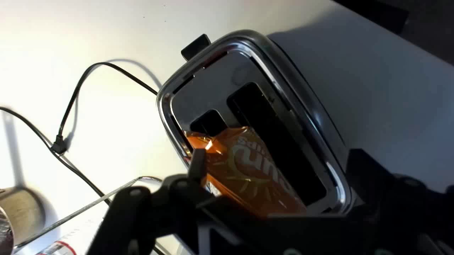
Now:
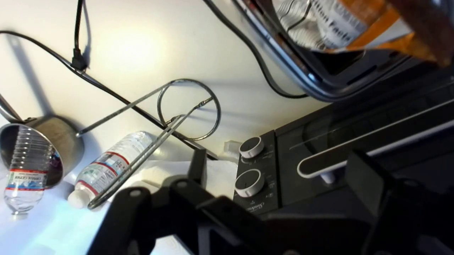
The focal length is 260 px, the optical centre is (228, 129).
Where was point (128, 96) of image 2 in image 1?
[97, 183]
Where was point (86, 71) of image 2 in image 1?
[64, 153]
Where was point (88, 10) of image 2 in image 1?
[78, 106]
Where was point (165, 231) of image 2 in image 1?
on the gripper
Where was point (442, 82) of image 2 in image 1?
hidden
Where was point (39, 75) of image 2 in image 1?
[21, 150]
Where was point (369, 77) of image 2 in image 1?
hidden
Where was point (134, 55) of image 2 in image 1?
[110, 148]
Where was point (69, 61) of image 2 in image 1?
[51, 144]
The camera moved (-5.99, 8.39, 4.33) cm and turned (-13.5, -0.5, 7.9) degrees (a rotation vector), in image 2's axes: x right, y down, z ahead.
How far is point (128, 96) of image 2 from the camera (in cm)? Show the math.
Match in image 1: (97, 183)
Lens distortion: small
Without the rotation = (97, 183) rotated by (13.5, 0.5, -7.9) degrees = (108, 138)
Shift in y = 138 - 96 = 42 px
Pixels from centre = 138 - 129 = 9 px
Depth = (focal length * move down - pixels from centre * move ahead) / shift = (260 * 8.39 - 9 * 4.33) / 42 = (2181.4 - 38.97) / 42 = 2142.43 / 42 = 51.0 cm
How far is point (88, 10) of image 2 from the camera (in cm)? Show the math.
Match in image 1: (78, 106)
Lens distortion: small
Without the rotation = (78, 106) rotated by (13.5, 0.5, -7.9) degrees = (69, 64)
Shift in y = 64 - 10 = 54 px
Pixels from centre = 64 - 129 = -65 px
Depth = (focal length * move down - pixels from centre * move ahead) / shift = (260 * 8.39 - (-65) * 4.33) / 54 = (2181.4 - (-281.45)) / 54 = 2462.85 / 54 = 45.6 cm
